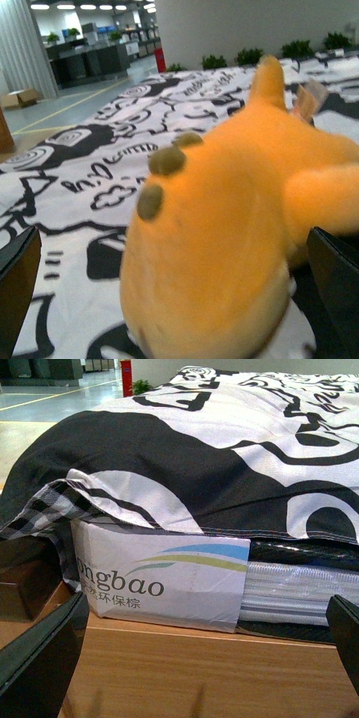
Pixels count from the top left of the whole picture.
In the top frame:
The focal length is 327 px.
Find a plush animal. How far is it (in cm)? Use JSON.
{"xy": [227, 237], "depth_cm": 17.0}
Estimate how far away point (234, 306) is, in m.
0.160
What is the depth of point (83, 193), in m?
0.472
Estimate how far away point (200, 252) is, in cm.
16.3
